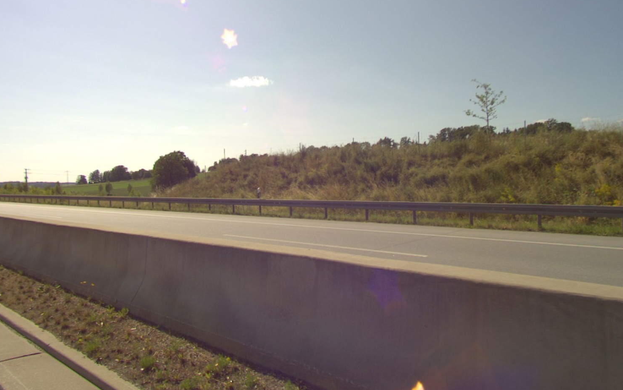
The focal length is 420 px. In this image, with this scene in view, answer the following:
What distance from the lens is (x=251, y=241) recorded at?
10524 millimetres

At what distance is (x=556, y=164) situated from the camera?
737 inches

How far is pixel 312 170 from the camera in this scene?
1070 inches

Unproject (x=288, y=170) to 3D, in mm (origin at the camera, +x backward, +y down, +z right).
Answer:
(-28711, -1605, -1603)

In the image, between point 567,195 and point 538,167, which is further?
point 538,167

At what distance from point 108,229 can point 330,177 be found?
1390 centimetres

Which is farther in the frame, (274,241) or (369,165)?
(369,165)

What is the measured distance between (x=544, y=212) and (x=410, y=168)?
10.4m

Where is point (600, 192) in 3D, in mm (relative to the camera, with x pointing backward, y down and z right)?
(-15583, -121, 10225)

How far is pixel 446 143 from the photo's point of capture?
23023 millimetres

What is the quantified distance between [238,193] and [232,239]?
17.0m

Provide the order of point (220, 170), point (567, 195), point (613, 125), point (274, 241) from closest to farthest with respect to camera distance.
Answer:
point (274, 241)
point (567, 195)
point (613, 125)
point (220, 170)

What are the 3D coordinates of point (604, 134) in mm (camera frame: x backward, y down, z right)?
(-18661, -2513, 12455)

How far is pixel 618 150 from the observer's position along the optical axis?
17888 mm

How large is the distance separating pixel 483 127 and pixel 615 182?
6.86 meters

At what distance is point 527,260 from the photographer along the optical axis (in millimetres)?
7656

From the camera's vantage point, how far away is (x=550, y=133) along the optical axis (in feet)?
65.5

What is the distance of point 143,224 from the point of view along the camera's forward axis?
52.0 feet

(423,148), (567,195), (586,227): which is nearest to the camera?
(586,227)

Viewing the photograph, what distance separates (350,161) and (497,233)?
1338cm

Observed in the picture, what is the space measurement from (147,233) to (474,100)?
22633mm

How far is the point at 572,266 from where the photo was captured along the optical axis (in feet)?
23.4

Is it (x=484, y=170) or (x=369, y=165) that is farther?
(x=369, y=165)
